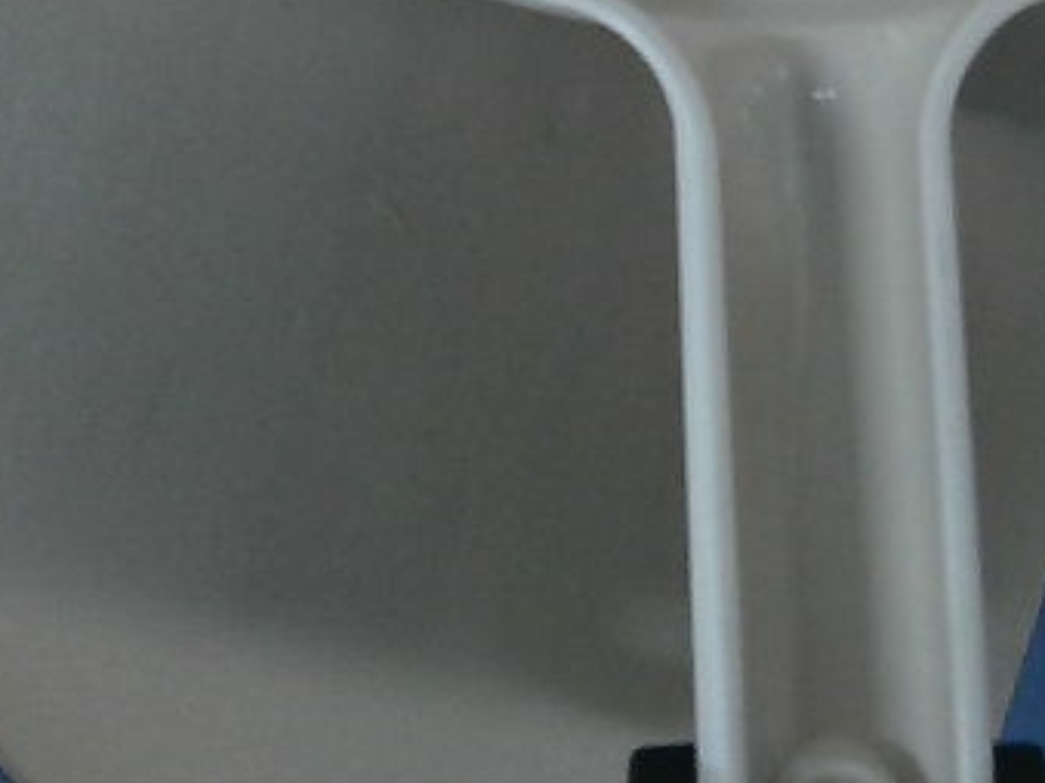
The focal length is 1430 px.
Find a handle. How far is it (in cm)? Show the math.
Position in the image: (846, 744)
Endpoints: (693, 552), (976, 542)
Apparent span = √((976 − 693)² + (552 − 542)²) = 283 px
True span ≈ 2.9 cm
Distance = focal length × true span ÷ apparent span = 1430 × 2.9 ÷ 283 = 14.7 cm
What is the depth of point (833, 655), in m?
0.152
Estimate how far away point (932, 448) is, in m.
0.150
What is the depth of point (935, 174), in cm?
15.7
